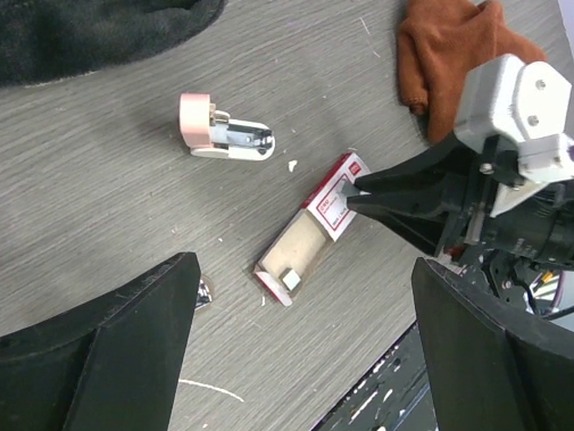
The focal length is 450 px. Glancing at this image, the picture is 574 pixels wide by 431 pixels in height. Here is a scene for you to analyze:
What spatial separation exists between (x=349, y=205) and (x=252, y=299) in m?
0.103

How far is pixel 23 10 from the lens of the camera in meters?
0.211

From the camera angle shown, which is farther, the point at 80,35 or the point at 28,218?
the point at 28,218

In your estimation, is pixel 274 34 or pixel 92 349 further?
pixel 274 34

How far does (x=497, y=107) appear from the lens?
190mm

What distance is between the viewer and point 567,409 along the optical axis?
5.9 centimetres

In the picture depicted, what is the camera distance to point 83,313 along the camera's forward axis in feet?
0.309

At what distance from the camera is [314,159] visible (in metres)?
0.363

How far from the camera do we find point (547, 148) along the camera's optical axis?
0.173 meters

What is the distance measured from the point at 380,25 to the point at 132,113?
246mm

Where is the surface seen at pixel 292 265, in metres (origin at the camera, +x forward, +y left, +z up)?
(0.347, -0.005, -0.039)

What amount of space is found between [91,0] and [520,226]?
0.264 meters

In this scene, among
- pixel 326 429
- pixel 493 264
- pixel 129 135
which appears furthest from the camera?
pixel 493 264

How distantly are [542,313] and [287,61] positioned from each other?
446 mm

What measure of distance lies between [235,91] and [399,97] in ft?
0.565

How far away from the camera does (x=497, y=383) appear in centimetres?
8.2

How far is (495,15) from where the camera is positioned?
1.298ft

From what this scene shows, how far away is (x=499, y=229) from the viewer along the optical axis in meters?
0.261

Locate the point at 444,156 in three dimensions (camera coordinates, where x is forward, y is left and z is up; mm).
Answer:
(272, -98, 37)

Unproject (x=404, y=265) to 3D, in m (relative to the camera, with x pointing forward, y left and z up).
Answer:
(0.416, -0.111, -0.047)

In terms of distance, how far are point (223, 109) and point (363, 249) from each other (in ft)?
0.552

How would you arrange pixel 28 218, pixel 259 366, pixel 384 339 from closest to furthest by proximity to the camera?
pixel 28 218 < pixel 259 366 < pixel 384 339
